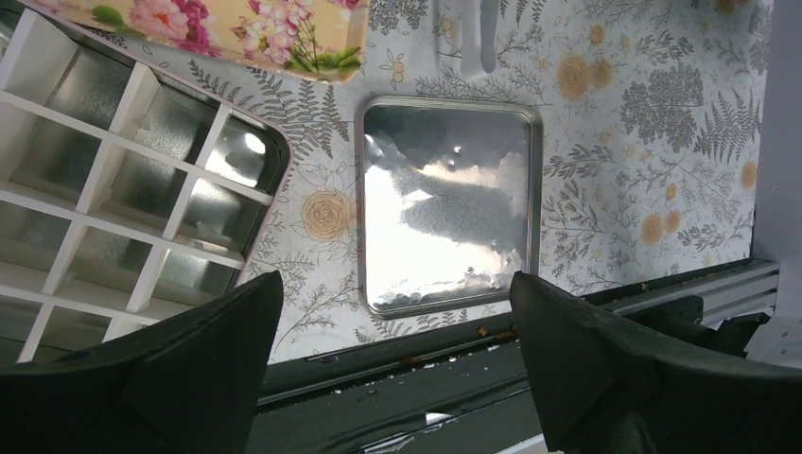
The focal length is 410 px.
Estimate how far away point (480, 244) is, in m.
0.390
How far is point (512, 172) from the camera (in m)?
0.395
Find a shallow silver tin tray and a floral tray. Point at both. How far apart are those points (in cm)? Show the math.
Shallow silver tin tray: pixel (449, 153), depth ~ 36.4 cm
Floral tray: pixel (290, 37), depth ~ 29.4 cm
Offset across the image ~ 14.2 cm
Depth offset = 36.4 - 29.4 = 7.0 cm
Total distance = sqrt(offset across the image**2 + depth offset**2) = sqrt(14.2**2 + 7.0**2) = 15.8 cm
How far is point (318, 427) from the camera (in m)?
0.343
